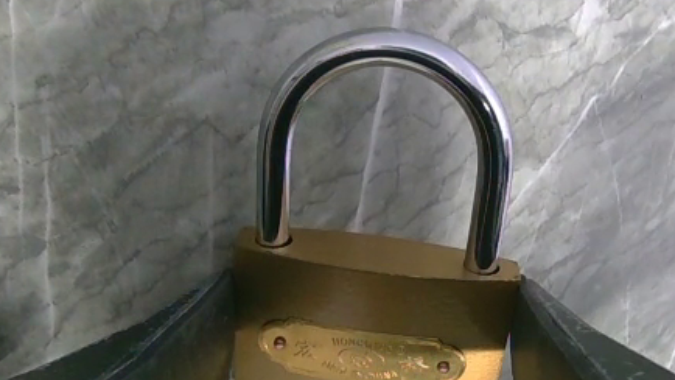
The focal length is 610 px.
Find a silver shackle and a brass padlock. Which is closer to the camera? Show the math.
Silver shackle: at (391, 49), depth ≈ 11.4 cm
Brass padlock: at (374, 337), depth ≈ 14.0 cm
Comparison: 11.4 < 14.0
Answer: silver shackle
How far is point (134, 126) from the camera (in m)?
0.12
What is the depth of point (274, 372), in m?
0.15
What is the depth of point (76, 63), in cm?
11.4
